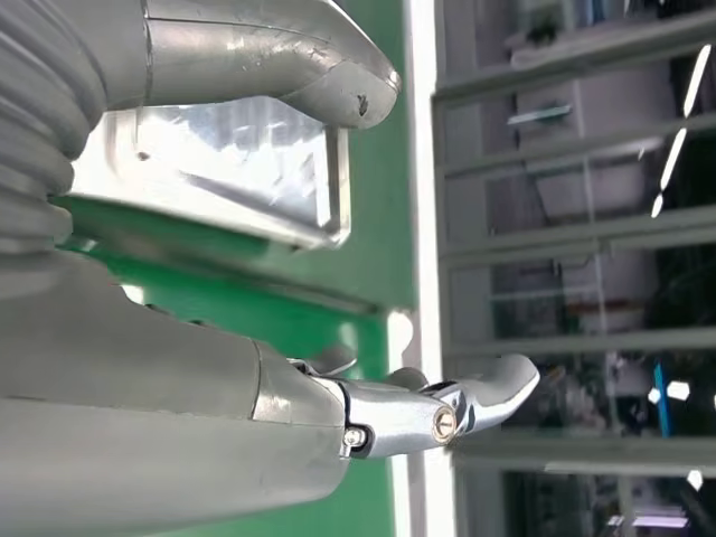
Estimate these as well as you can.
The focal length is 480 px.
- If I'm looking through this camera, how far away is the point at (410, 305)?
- 80.9 centimetres
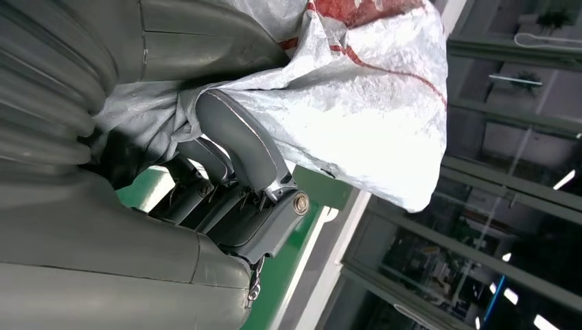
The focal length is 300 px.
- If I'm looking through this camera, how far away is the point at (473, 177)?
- 266.6 centimetres
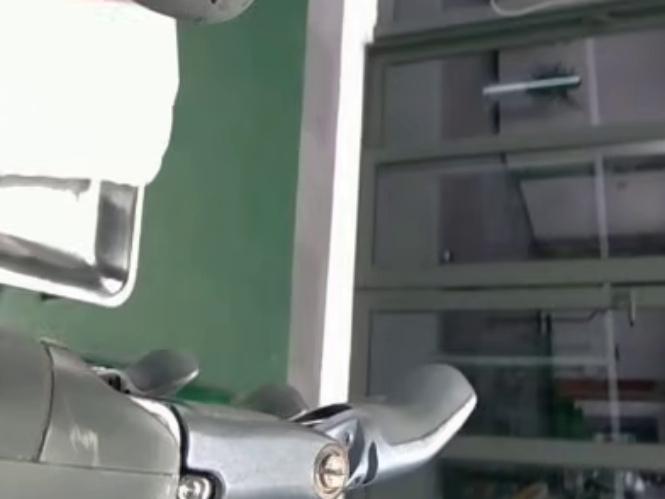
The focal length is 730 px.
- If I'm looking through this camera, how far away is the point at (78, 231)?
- 33.4 centimetres
